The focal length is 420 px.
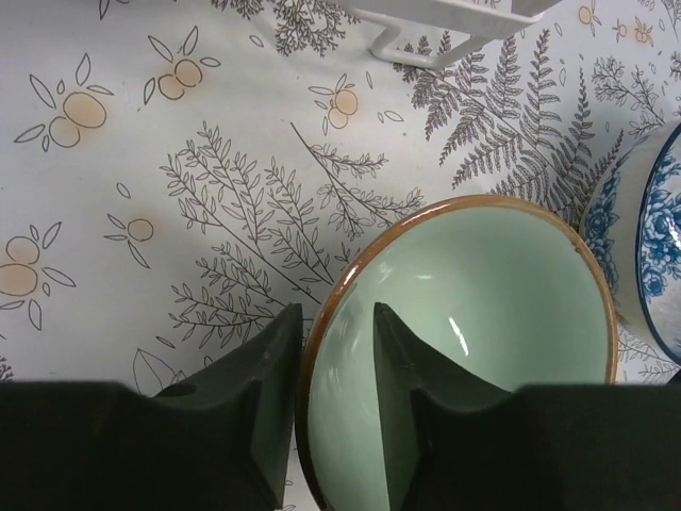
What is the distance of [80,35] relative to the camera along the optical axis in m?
0.136

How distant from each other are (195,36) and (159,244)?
0.247 feet

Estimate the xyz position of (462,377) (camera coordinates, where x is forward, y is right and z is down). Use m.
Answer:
(0.082, 0.024, 0.023)

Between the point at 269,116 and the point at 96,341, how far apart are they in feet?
0.340

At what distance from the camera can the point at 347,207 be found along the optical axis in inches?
6.88

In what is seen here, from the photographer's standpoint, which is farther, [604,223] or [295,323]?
[604,223]

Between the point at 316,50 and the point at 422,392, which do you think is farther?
the point at 316,50

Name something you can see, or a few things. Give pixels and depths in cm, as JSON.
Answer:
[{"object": "pale mint bowl", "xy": [490, 320], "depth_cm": 16.7}, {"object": "blue-white bowl", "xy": [654, 245], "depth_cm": 22.6}]

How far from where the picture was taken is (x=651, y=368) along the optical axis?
0.255 metres

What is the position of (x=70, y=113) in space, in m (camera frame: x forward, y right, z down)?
(0.137, -0.090, -0.049)

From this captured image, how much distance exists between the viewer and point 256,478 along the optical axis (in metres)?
0.069

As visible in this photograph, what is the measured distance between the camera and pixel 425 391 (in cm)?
7.3

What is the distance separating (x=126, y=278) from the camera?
0.149 metres

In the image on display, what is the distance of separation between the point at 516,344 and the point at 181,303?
13.1cm

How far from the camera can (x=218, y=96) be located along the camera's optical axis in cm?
15.3

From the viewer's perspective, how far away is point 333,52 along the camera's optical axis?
16.6cm

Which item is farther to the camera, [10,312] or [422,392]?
[10,312]

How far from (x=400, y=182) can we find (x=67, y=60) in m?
0.129
